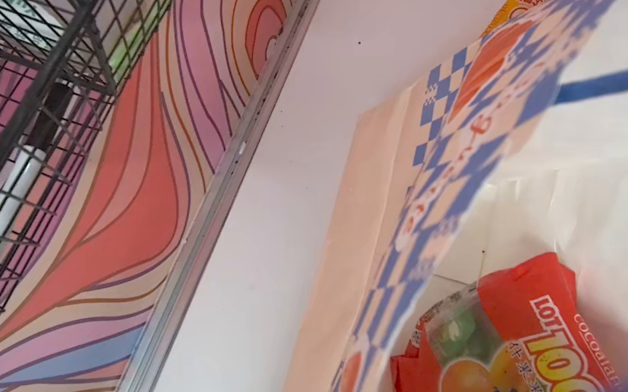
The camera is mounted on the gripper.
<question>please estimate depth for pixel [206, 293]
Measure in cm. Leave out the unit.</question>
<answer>44.1</answer>
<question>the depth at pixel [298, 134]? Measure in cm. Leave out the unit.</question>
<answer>47.7</answer>
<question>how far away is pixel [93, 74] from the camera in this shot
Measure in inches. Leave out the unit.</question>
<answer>7.6</answer>
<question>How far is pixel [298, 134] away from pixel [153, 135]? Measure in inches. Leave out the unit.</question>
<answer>5.7</answer>
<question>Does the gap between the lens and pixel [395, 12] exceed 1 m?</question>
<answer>no</answer>
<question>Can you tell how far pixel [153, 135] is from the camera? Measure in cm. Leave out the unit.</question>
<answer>43.8</answer>
